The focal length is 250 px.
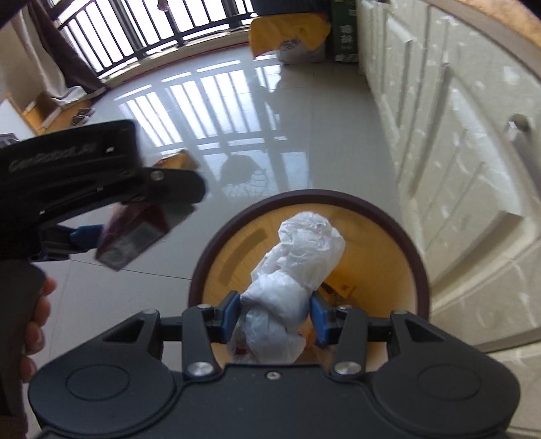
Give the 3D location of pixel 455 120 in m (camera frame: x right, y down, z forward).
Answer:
(0.193, -0.123, 0.201)

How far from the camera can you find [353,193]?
590mm

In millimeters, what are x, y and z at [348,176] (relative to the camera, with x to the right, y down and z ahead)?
(183, -150, 618)

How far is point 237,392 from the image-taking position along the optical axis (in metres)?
0.048

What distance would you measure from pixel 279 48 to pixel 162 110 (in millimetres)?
620

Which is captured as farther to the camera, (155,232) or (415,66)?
(415,66)

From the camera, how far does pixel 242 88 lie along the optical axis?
0.958 m

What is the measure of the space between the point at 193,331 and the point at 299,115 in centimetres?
83.3

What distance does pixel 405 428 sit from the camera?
0.034 meters

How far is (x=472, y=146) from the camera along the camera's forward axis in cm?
17.4

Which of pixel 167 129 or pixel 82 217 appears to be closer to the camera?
pixel 82 217

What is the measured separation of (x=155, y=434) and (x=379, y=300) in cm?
34.7

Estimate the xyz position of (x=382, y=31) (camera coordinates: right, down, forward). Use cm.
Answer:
(25.0, -48.4, 41.2)

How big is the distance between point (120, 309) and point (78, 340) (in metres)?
0.212

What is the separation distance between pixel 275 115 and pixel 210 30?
121.3cm

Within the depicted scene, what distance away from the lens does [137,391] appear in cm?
4.3

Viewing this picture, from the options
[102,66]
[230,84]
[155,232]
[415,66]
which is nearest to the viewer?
[155,232]

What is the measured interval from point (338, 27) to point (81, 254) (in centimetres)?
134.1

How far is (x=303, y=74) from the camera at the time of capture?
937 mm

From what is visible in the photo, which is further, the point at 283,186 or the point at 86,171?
the point at 283,186

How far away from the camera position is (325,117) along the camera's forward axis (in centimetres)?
75.2

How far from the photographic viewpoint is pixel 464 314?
186mm

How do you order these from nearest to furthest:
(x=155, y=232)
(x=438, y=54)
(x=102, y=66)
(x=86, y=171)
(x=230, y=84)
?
(x=86, y=171) → (x=155, y=232) → (x=438, y=54) → (x=230, y=84) → (x=102, y=66)
